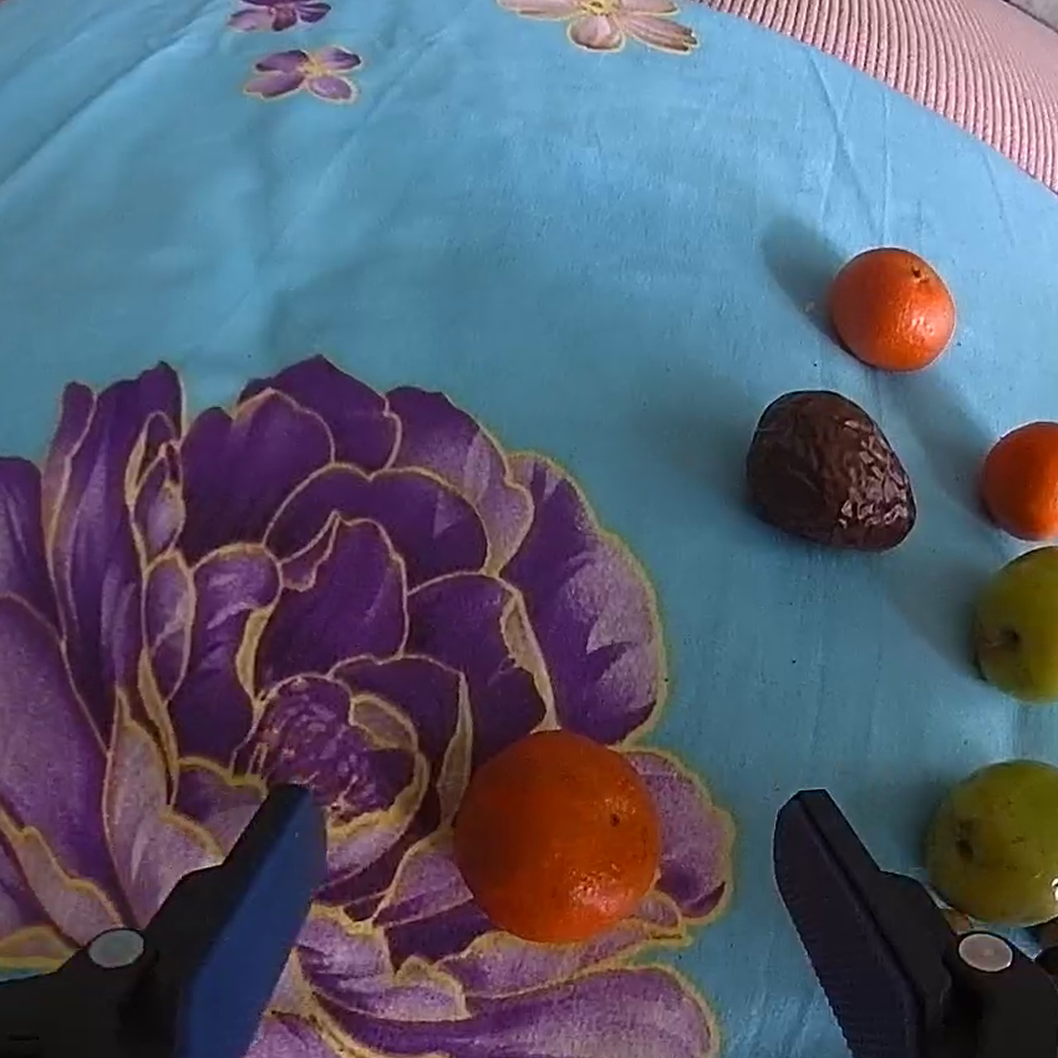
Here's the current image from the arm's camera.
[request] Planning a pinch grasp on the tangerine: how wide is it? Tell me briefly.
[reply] Roughly 3.3 centimetres.
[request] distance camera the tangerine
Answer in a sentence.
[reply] It's roughly 11.3 centimetres from the lens.
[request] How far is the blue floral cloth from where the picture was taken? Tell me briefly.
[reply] Around 18.6 centimetres.
